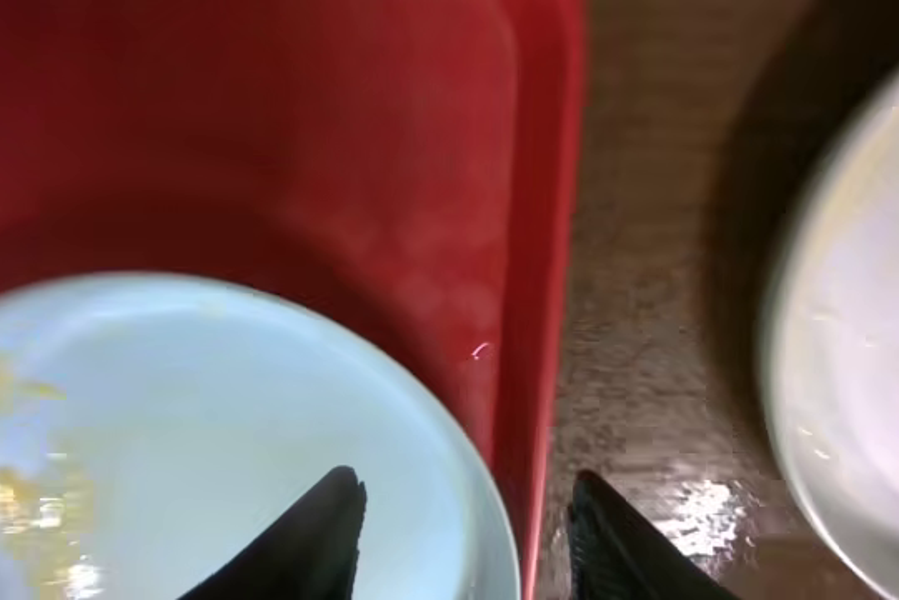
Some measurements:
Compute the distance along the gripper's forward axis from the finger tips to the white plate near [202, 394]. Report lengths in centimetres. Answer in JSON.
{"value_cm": 6.5}
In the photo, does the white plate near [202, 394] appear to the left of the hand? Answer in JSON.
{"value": true}
